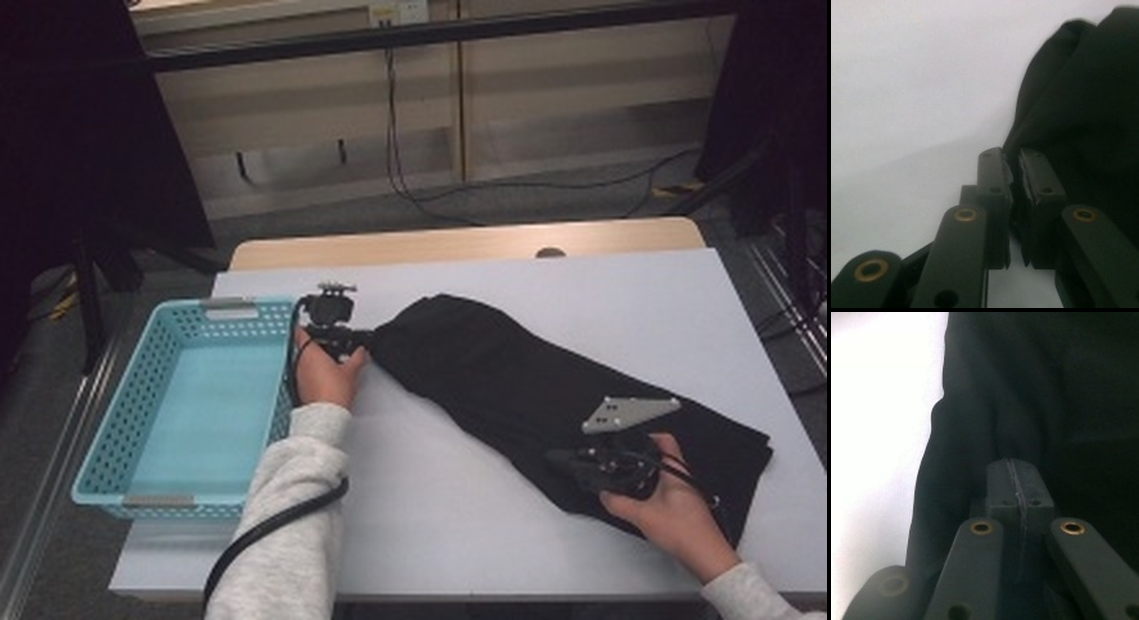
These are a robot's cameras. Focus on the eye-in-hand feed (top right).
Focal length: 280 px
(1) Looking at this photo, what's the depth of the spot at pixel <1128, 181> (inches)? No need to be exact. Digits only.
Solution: 5
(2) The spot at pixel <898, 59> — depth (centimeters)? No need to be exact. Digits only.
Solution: 14
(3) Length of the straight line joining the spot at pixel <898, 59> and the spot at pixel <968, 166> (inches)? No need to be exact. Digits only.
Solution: 3
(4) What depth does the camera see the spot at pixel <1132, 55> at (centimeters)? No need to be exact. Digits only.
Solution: 17
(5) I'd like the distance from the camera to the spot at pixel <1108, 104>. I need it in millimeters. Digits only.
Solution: 148
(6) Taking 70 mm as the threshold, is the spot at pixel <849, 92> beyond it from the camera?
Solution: yes
